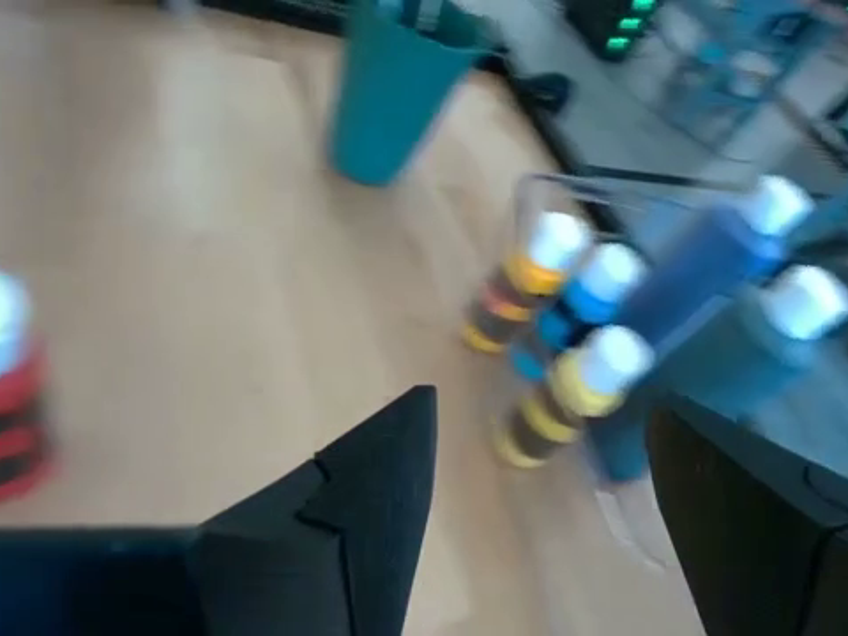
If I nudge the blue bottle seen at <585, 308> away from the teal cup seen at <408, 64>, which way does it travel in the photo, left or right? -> right
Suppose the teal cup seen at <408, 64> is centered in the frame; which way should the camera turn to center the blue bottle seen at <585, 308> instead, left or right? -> right
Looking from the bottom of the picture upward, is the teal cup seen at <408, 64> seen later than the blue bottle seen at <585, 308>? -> yes
